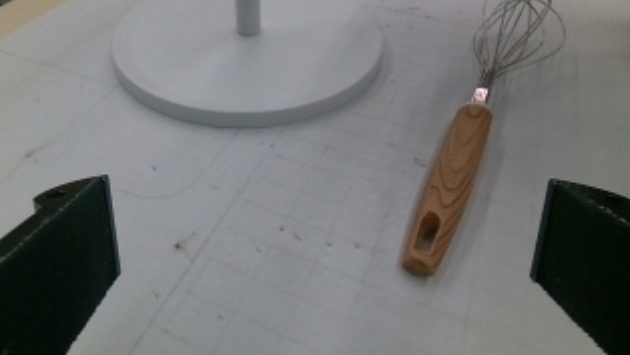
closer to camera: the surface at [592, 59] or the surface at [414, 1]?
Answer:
the surface at [592, 59]
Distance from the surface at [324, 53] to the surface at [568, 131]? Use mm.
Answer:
approximately 175 mm
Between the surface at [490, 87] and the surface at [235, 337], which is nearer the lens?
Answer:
the surface at [235, 337]
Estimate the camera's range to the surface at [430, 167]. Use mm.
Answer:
approximately 269 mm
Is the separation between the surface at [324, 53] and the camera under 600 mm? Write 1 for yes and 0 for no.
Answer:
1
